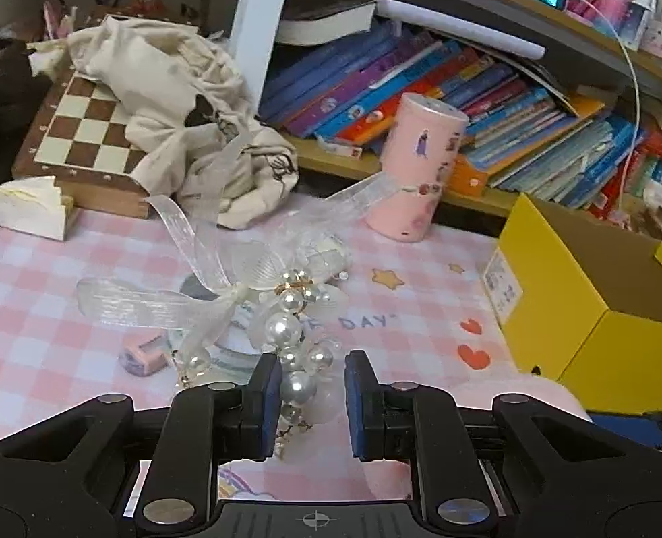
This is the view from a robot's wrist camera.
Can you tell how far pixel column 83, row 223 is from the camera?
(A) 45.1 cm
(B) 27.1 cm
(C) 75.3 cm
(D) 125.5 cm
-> (A)
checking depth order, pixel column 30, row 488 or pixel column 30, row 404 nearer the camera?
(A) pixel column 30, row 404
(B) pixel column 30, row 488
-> (B)
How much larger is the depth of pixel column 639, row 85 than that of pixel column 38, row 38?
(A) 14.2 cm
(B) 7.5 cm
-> (A)
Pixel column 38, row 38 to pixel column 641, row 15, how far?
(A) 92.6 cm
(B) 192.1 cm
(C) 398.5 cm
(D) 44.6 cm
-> (A)
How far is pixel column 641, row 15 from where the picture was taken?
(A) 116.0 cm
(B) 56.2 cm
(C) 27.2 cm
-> (B)
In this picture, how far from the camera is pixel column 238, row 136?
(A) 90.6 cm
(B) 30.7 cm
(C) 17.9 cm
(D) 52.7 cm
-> (D)
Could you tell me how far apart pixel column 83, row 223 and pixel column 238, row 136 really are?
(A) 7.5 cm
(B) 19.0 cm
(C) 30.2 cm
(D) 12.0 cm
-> (B)
